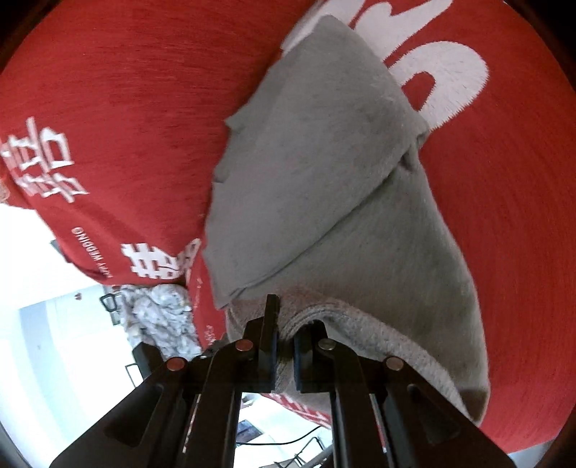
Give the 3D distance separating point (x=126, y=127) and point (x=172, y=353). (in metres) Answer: 0.993
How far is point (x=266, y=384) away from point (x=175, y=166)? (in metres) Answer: 0.344
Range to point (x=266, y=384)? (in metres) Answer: 0.065
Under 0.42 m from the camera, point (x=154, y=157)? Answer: Yes
